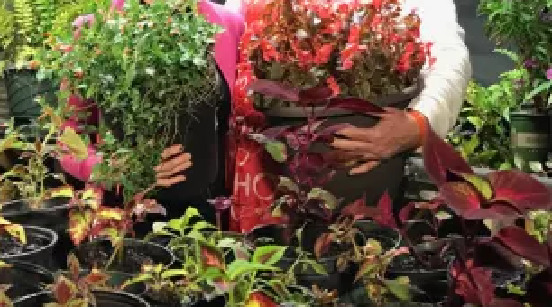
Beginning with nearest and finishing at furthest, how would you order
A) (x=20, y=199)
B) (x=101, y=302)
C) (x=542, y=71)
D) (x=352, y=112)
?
(x=101, y=302), (x=352, y=112), (x=20, y=199), (x=542, y=71)

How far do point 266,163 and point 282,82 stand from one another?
0.17 metres

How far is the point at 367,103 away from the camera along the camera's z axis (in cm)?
156

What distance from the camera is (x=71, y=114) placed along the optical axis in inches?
78.1

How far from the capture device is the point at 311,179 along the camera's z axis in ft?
5.20

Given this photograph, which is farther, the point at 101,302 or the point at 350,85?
the point at 350,85

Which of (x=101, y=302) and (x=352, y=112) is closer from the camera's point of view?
(x=101, y=302)

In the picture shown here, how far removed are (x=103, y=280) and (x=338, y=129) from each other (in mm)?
488

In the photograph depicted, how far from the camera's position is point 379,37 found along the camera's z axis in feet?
5.94

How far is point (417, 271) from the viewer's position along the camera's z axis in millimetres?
1615

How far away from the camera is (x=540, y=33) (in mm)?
3190

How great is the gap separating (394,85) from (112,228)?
0.66 m

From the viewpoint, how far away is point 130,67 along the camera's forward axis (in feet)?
5.69

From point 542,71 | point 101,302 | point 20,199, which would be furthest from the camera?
point 542,71

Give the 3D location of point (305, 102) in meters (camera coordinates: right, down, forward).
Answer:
(0.05, -0.09, 1.53)

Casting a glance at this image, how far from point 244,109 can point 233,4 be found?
0.49 m

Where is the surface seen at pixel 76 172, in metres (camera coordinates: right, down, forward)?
(-0.46, 0.04, 2.00)

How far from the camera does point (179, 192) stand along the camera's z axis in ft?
6.69

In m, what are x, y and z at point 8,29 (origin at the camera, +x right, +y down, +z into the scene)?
(-1.07, -0.50, 3.42)

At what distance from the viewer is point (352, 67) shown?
5.87ft

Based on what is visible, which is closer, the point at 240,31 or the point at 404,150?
the point at 404,150

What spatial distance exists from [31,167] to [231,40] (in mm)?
596

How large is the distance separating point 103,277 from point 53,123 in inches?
29.3
